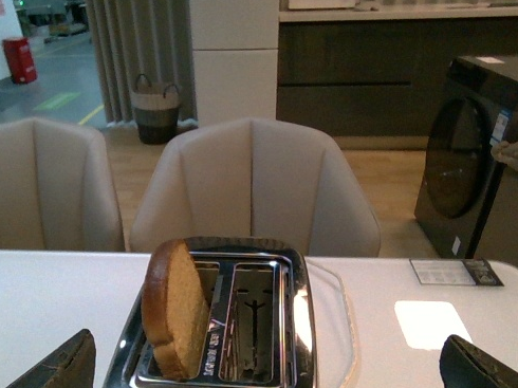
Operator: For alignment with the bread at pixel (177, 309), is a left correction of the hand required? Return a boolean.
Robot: true
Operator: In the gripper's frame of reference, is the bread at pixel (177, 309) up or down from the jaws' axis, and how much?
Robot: Go 12.6 cm down.
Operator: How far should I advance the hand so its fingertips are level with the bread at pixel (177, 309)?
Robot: I'd say 17.8 cm.
